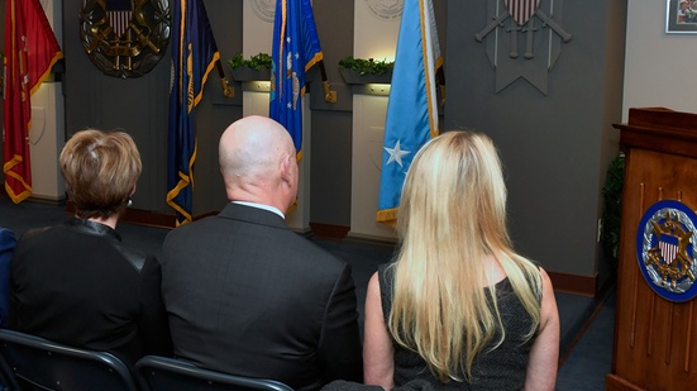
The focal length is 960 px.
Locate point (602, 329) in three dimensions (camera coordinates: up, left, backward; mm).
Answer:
(-734, -1381, -5430)

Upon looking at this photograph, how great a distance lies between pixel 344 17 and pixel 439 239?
17.2 feet

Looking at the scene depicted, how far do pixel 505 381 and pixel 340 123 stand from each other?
5.17 meters

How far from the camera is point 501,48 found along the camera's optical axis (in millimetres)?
6077

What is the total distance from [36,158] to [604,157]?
16.7 feet

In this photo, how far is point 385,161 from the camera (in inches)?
250

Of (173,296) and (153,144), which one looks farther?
(153,144)

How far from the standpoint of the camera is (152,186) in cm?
804

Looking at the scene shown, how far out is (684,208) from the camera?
381 centimetres

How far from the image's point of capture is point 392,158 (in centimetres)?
633

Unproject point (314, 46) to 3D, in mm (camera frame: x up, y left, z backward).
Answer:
(1076, 249, -6941)

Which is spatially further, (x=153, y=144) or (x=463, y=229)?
(x=153, y=144)

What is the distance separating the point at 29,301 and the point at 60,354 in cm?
22

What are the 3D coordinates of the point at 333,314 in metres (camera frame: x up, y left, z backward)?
(-0.29, 0.04, -2.34)

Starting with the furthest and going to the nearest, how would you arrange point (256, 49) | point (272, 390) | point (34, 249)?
point (256, 49)
point (34, 249)
point (272, 390)

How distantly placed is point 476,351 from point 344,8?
5293 mm

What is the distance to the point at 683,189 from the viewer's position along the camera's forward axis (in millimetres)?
3842

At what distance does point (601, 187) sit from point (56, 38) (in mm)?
4846

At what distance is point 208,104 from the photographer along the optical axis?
774 cm

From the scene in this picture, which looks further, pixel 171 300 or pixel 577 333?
pixel 577 333

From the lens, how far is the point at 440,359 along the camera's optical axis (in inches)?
87.5

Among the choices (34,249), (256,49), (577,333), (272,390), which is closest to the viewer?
(272,390)

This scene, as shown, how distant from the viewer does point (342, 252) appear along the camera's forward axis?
7004 millimetres
